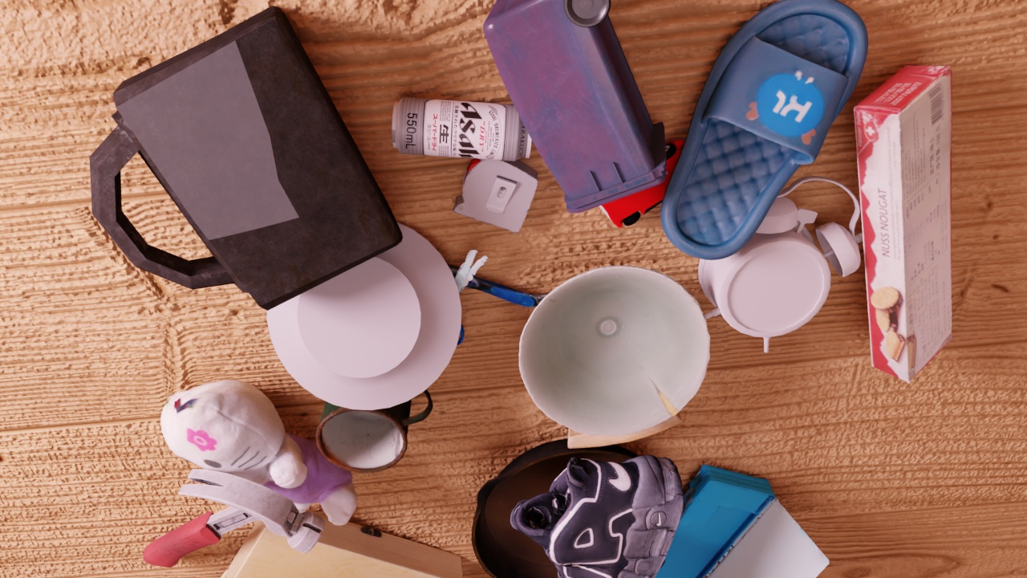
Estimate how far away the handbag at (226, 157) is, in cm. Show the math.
Endpoints: (163, 62), (286, 302)
Actual span: about 20.7 cm
Span in the image = sqrt((286 - 163)^2 + (302 - 62)^2) = 270 px
Focal length: about 740 px
Distance = focal length * actual span / span in the image = 740 * 20.7 / 270 = 56.7 cm
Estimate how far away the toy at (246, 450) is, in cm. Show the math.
Endpoints: (161, 410), (355, 494)
Actual span: about 21.1 cm
Span in the image = sqrt((355 - 161)^2 + (494 - 410)^2) = 211 px
Distance = focal length * actual span / span in the image = 740 * 21.1 / 211 = 74.0 cm
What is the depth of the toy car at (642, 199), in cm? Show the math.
Endpoints: (605, 215), (684, 142)
Actual span: about 9.0 cm
Span in the image = sqrt((684 - 605)^2 + (215 - 142)^2) = 108 px
Distance = focal length * actual span / span in the image = 740 * 9.0 / 108 = 61.7 cm
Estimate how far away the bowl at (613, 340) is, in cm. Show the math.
Endpoints: (519, 350), (709, 350)
Actual span: about 17.6 cm
Span in the image = 709 - 519 = 190 px
Distance = focal length * actual span / span in the image = 740 * 17.6 / 190 = 68.5 cm
